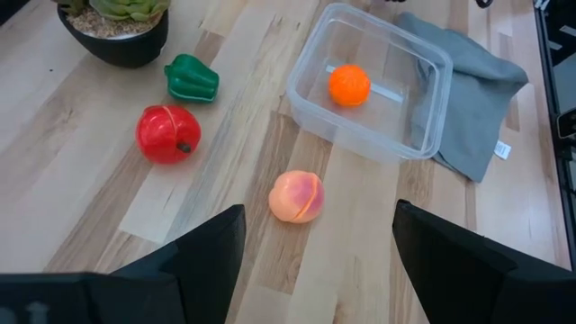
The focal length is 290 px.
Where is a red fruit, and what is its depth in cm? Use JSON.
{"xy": [168, 126], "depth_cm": 26.6}
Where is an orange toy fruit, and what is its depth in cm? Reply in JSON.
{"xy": [348, 82], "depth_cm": 34.8}
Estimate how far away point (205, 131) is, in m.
0.325
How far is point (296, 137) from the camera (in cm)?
34.5
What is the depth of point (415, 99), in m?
0.403
